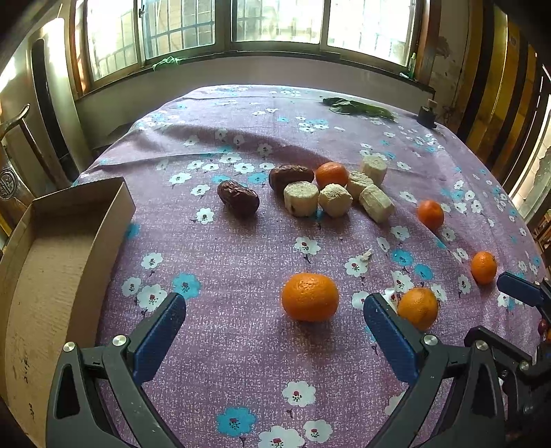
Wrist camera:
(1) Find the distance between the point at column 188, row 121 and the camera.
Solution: The camera is 14 inches from the point at column 188, row 121.
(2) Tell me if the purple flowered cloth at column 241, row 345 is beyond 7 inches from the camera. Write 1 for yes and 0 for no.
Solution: 0
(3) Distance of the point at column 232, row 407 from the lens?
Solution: Estimated at 4 inches.
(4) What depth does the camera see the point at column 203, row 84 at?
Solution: 41 inches.
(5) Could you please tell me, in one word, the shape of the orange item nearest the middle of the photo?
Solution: Round
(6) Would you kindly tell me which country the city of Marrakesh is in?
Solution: Marrakesh is in Morocco.
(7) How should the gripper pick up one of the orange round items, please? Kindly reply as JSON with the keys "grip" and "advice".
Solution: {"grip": "gentle", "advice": "Close the fingers slowly around the sides and avoid squeezing hard, as it may roll or bruise."}
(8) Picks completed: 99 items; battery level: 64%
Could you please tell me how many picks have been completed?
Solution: 99 items
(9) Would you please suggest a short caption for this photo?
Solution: Gripper over a flowered tablecloth
